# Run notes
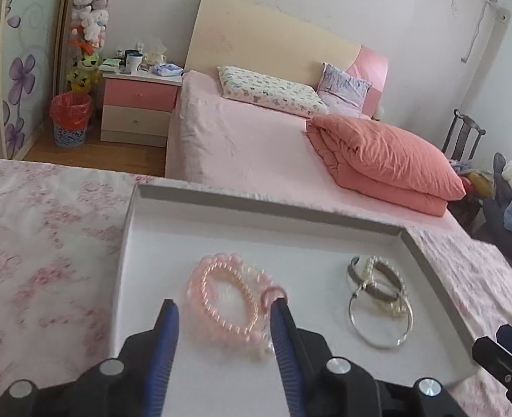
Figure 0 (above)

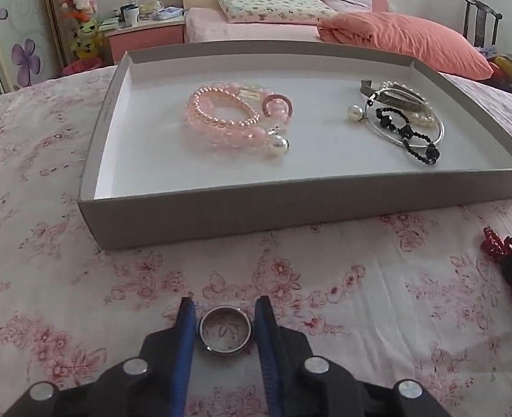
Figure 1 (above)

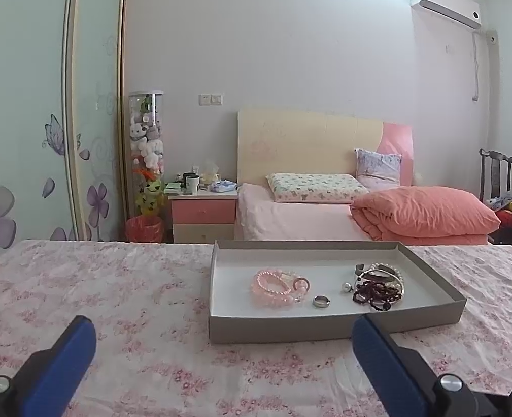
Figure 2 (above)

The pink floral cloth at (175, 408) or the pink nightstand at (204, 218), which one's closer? the pink floral cloth
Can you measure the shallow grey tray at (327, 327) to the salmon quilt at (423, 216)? ~45.9 inches
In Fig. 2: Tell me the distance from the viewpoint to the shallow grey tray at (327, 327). ~12.0 inches
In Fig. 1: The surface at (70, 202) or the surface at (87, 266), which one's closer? the surface at (87, 266)
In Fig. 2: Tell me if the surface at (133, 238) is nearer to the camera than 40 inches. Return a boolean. false
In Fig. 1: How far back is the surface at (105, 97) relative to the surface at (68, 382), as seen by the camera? ~3.4 inches
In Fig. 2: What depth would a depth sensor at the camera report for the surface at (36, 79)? ~40.2 inches
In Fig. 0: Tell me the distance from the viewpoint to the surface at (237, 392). ~6.9 inches
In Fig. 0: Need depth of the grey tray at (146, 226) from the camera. ~10.5 inches
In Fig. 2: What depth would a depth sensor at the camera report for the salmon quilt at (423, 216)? ~49.2 inches
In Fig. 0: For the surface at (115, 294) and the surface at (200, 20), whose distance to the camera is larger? the surface at (200, 20)
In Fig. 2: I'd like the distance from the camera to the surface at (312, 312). ~14.2 inches
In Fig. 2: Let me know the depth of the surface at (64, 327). ~11.4 inches
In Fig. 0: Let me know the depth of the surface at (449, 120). ~104.6 inches
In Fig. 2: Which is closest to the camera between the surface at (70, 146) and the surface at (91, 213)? the surface at (70, 146)
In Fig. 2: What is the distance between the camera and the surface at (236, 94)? ~88.5 inches
